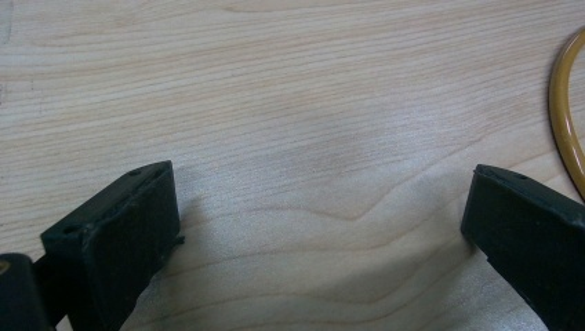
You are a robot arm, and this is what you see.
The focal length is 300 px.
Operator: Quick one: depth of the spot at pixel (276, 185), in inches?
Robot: 4.7 in.
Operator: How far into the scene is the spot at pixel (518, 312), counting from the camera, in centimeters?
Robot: 10.6 cm.
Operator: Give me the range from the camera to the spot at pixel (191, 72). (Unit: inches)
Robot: 5.5 in.
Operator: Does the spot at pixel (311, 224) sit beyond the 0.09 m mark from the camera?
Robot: Yep.
